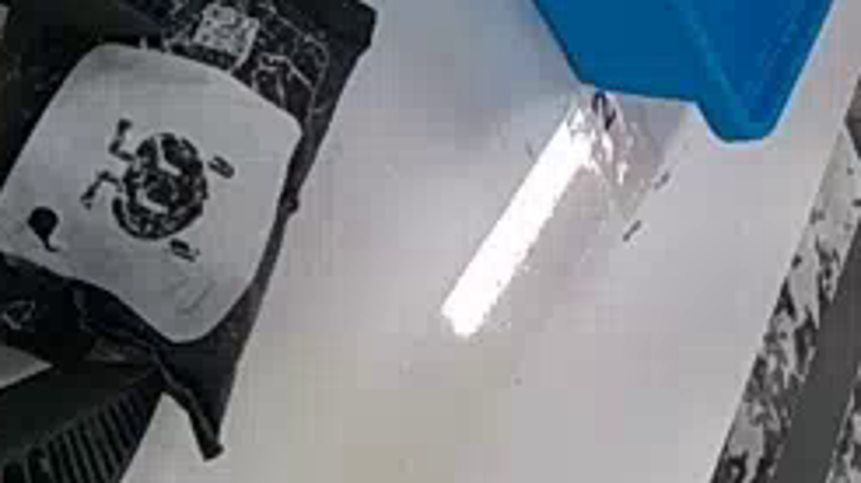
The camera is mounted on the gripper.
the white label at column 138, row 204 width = 5.7 cm
